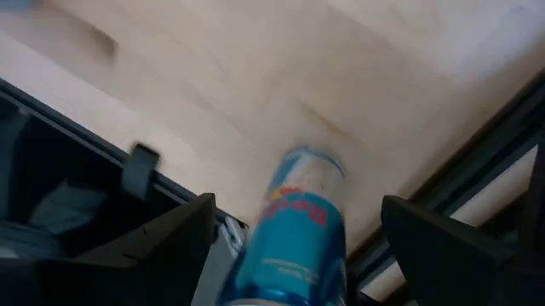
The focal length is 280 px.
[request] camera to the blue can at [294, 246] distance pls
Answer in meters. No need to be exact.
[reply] 0.13
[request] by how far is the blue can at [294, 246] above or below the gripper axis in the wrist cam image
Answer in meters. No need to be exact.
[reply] 0.03 down
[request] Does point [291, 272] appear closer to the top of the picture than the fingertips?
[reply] no
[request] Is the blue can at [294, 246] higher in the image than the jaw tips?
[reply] no
